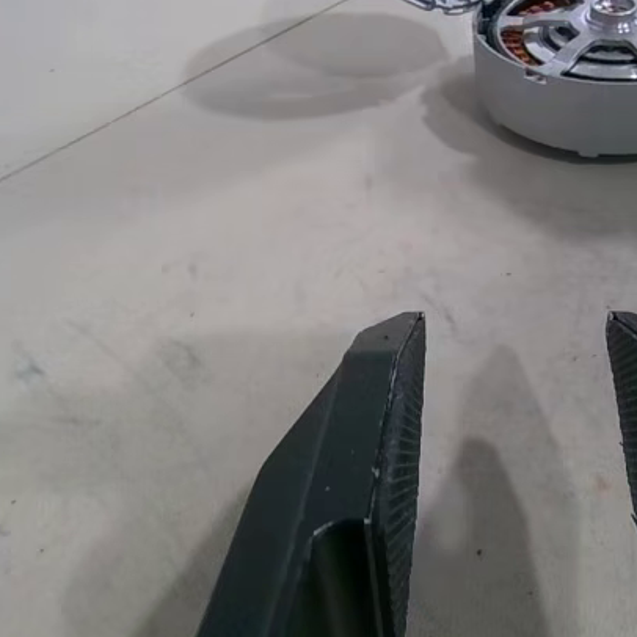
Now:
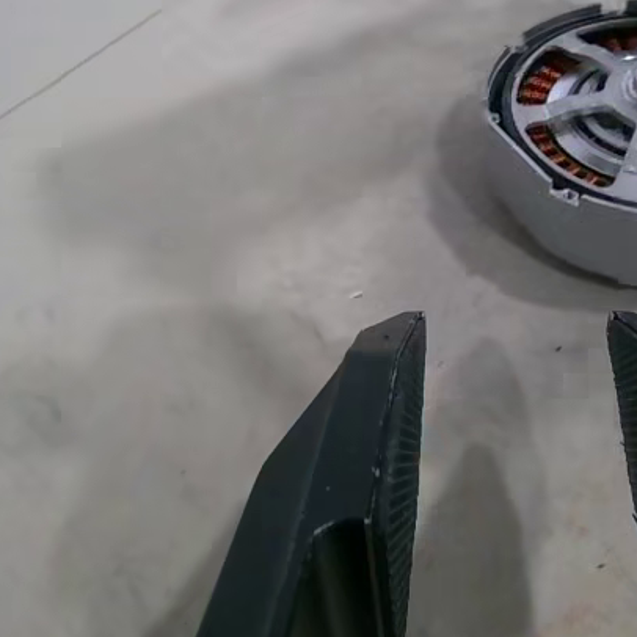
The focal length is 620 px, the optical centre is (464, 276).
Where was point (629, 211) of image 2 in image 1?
moved
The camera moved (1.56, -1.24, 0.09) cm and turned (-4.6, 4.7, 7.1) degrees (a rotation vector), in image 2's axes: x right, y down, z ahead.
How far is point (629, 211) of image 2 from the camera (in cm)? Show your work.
Match in image 1: it moved, so can't triangulate
Depth ≈ 13.1 cm
